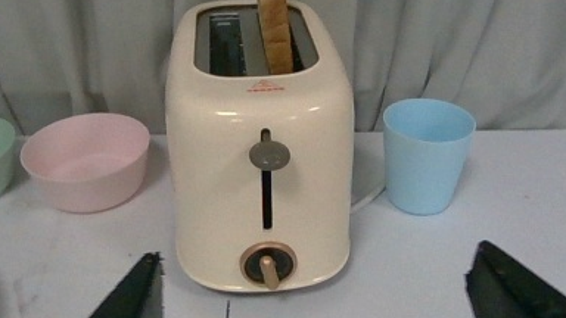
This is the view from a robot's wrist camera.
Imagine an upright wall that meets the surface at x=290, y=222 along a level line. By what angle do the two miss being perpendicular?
88°
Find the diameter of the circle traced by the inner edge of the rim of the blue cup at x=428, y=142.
7 cm
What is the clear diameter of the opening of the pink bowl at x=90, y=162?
11 cm
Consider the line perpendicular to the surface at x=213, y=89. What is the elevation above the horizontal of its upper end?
86°
